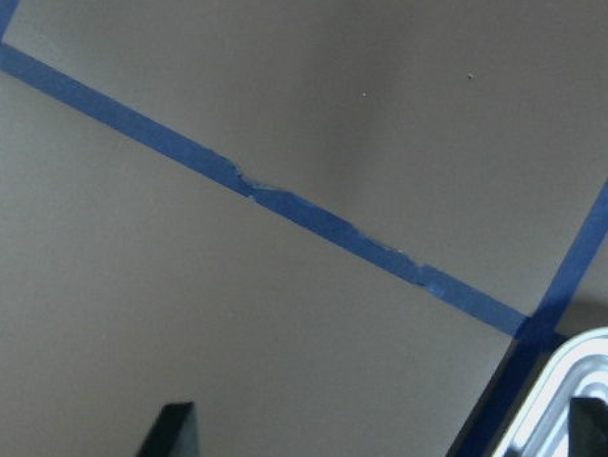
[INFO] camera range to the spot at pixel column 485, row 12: 9 inches
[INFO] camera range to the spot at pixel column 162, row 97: 9 inches
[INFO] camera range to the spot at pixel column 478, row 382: 10 inches
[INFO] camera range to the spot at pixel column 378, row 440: 10 inches
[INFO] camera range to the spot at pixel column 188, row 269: 10 inches
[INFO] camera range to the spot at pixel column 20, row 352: 10 inches
